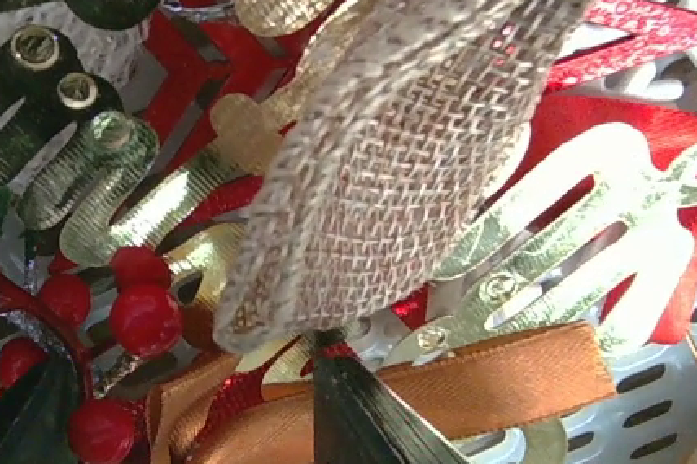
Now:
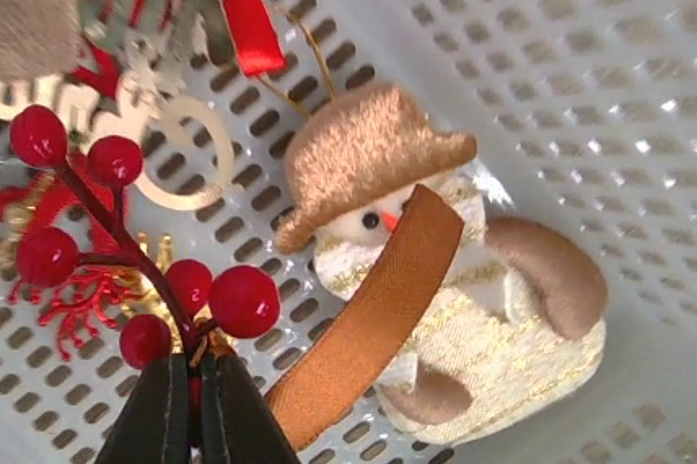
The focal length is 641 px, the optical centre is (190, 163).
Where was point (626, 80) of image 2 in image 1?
out of view
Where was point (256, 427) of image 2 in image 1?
on the gripper
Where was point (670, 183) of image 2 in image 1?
out of view
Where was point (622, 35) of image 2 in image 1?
out of view
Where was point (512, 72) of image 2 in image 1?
out of view
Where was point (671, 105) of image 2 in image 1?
out of view
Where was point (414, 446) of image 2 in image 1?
out of view
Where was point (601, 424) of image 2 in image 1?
out of view
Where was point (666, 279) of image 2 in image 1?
out of view
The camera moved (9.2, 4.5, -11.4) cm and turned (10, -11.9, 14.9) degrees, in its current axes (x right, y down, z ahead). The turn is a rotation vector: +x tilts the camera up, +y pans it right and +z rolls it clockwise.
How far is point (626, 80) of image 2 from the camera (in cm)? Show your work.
In image 1: out of view, so can't triangulate
Estimated depth ≈ 14.0 cm
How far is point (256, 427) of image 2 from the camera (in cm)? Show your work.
In image 1: it moves with the camera, so can't triangulate
Estimated depth ≈ 6.9 cm
